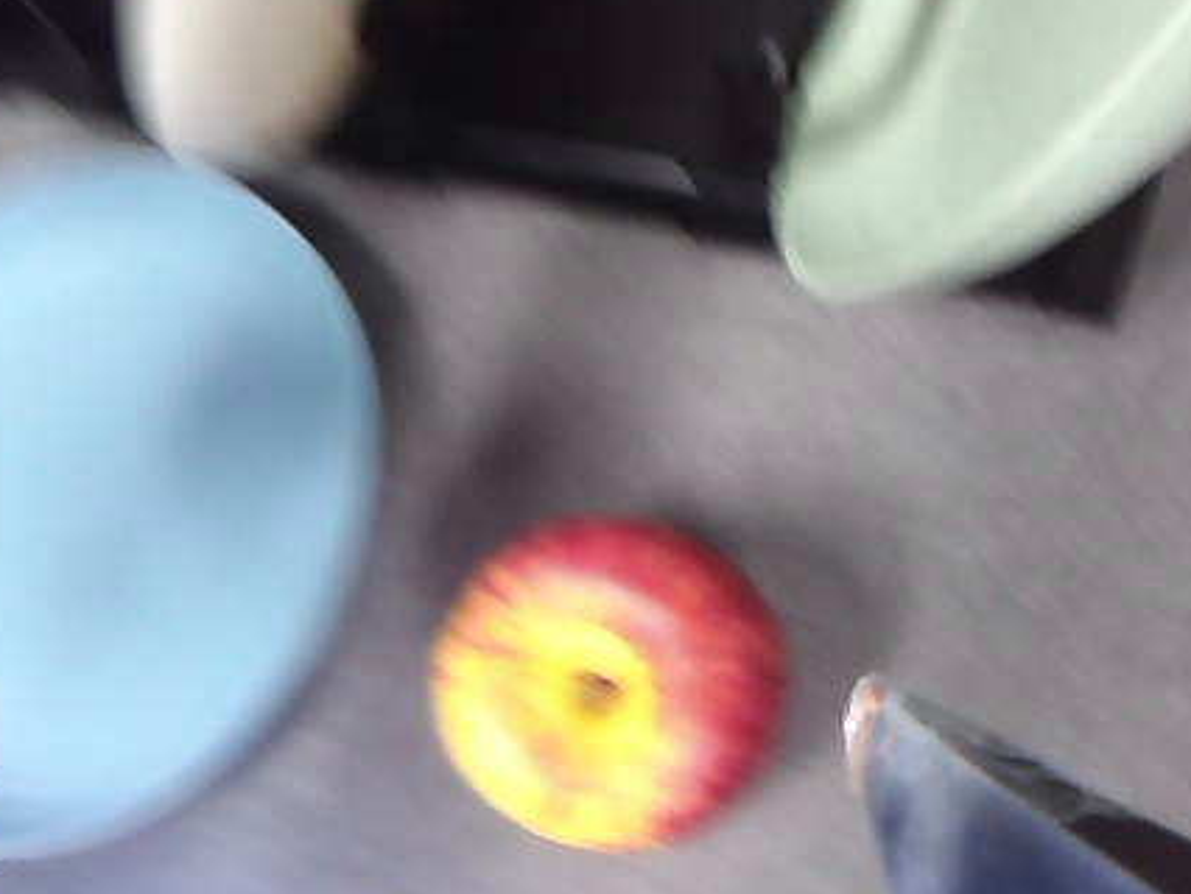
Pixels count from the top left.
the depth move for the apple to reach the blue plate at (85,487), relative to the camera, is farther
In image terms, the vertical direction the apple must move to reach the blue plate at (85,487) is up.
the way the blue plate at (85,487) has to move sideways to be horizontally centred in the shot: right.
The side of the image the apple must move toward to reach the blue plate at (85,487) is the left.
